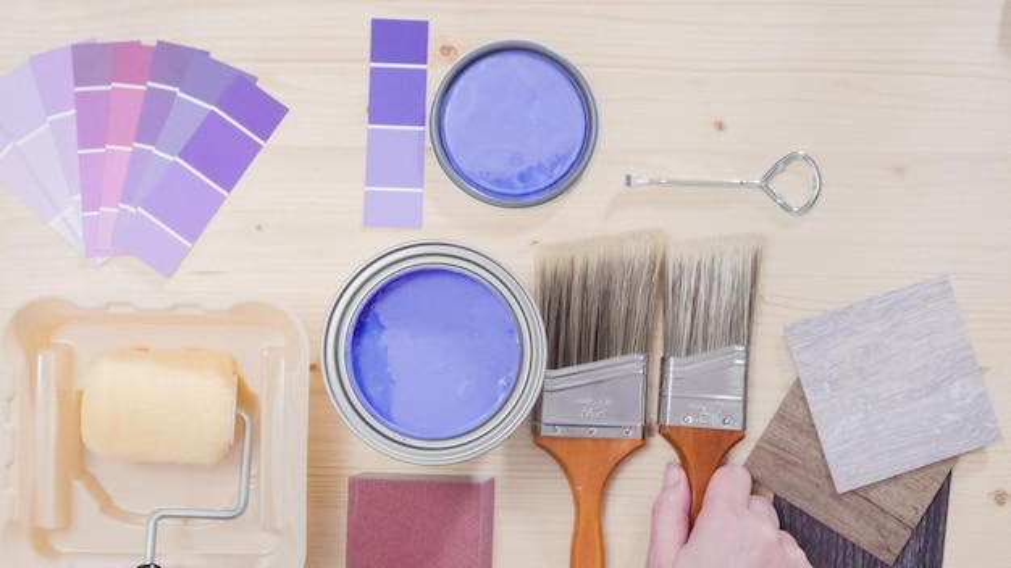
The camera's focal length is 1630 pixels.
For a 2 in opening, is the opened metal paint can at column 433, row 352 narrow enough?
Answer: no
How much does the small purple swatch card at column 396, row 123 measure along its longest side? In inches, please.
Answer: 4.5 in
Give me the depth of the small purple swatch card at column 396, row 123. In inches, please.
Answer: 35.4 in
